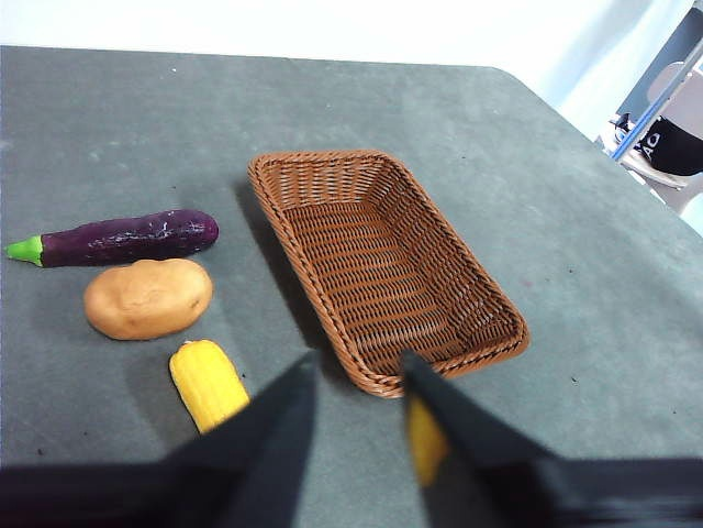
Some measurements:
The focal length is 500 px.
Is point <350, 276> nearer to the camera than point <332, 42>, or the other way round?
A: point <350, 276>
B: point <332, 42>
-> A: point <350, 276>
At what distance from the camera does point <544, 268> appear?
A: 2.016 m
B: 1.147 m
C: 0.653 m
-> C: 0.653 m
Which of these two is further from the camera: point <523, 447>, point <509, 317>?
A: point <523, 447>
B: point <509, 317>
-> B: point <509, 317>
